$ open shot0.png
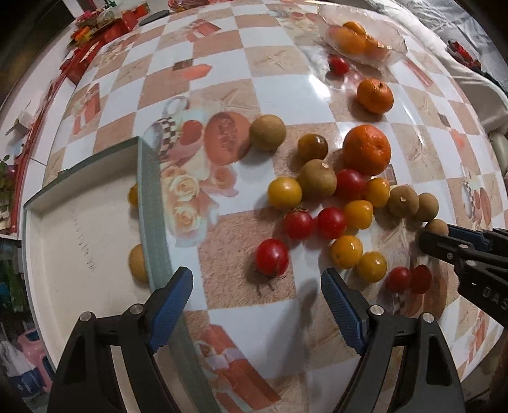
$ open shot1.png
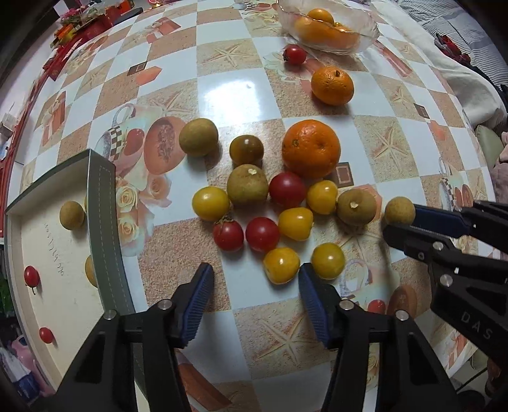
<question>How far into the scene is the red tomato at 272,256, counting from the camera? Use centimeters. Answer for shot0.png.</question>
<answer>11.3</answer>
